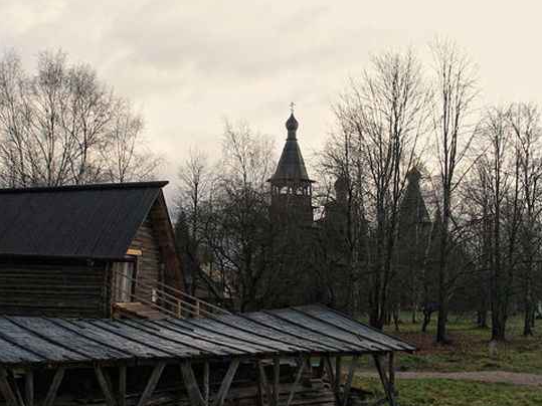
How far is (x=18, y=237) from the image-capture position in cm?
2488

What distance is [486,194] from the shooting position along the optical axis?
1598 inches

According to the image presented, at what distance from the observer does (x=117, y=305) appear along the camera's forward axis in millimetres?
23663

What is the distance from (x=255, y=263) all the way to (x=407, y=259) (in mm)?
9397

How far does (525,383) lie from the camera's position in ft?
74.3

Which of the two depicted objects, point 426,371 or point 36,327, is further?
point 426,371

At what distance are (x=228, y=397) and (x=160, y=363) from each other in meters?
2.88

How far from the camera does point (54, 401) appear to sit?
41.4 ft

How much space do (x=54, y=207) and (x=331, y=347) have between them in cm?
1504

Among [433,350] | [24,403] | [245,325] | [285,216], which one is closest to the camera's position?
[24,403]

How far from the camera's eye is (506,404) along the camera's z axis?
18.0 metres

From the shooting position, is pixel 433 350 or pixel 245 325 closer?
pixel 245 325

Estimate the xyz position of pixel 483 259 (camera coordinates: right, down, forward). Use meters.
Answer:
(12.13, 3.30, 39.76)

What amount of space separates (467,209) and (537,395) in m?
26.2

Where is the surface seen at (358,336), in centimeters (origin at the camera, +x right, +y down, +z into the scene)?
(226, 346, 1764)

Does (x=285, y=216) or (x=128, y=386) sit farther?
(x=285, y=216)

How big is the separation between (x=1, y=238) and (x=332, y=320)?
524 inches

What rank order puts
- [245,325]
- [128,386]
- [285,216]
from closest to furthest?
1. [128,386]
2. [245,325]
3. [285,216]

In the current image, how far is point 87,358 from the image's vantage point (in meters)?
11.6

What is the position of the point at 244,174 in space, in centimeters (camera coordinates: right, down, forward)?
(-173, -185, 4453)

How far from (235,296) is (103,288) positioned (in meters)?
18.7

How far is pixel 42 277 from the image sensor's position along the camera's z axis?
79.1 ft

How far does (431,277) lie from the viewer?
4651 centimetres
